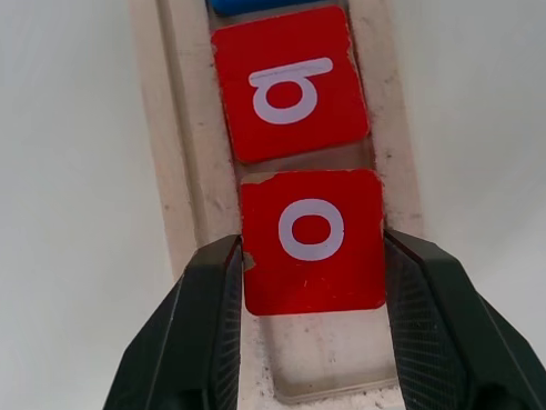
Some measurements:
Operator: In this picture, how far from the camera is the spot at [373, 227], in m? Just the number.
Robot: 0.093
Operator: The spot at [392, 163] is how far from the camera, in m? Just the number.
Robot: 0.105
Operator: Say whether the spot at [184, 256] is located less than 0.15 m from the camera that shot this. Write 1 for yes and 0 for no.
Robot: 1
